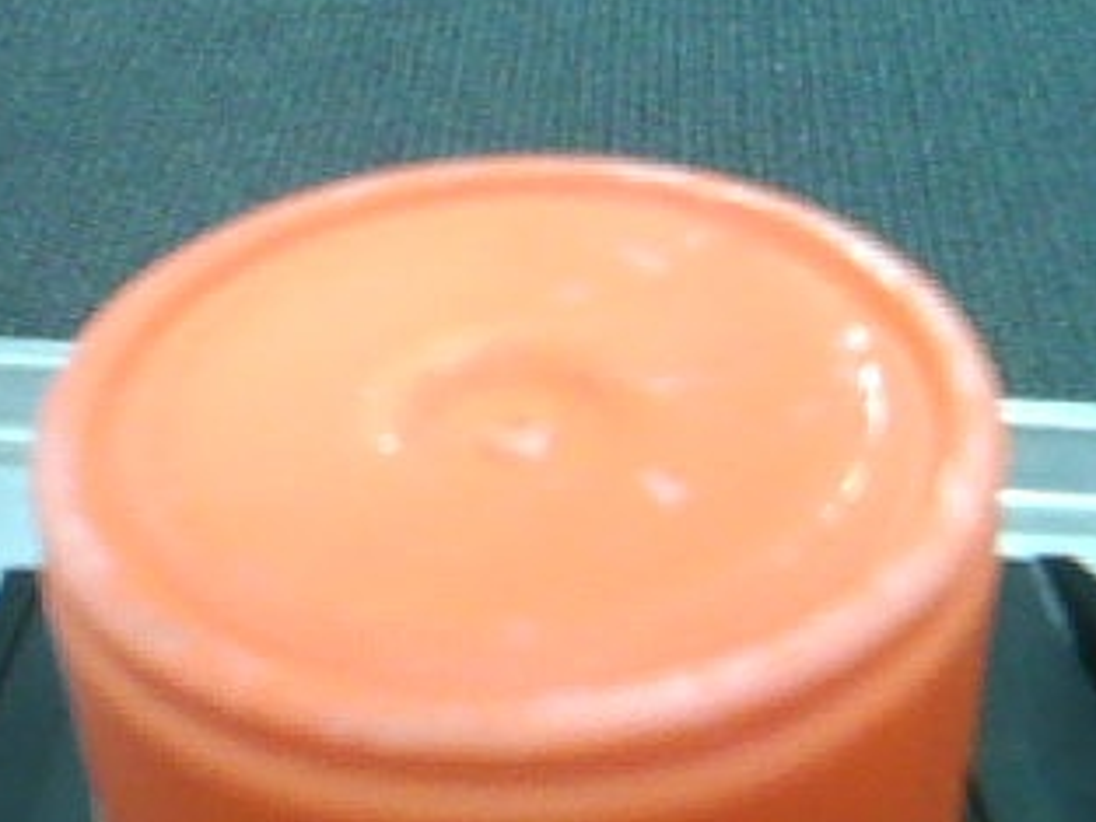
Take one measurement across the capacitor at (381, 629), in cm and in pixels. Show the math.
Physical size ≈ 3.9 cm
Edges: (54, 629), (989, 629)
Size in pixels = 989 − 54 = 935 px
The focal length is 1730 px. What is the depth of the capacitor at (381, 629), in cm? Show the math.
Depth = focal length × physical size ÷ size in pixels = 1730 × 3.9 ÷ 935 = 7.2 cm
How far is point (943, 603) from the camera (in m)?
0.071
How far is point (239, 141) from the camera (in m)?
0.230
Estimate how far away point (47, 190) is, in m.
0.221
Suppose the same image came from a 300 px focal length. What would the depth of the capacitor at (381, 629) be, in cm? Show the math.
Depth = focal length × physical size ÷ size in pixels = 300 × 3.9 ÷ 935 = 1.3 cm
